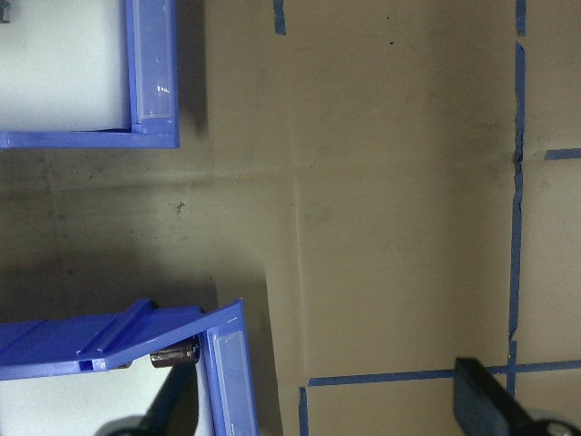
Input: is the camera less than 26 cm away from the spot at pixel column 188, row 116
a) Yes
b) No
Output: b
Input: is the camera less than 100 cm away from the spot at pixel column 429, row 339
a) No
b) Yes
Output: b
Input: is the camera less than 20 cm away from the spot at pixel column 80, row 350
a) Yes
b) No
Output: b
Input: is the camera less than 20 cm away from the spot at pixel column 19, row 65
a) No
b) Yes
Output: a
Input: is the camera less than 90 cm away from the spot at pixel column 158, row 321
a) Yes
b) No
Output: a
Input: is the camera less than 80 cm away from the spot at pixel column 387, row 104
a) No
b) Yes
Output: b
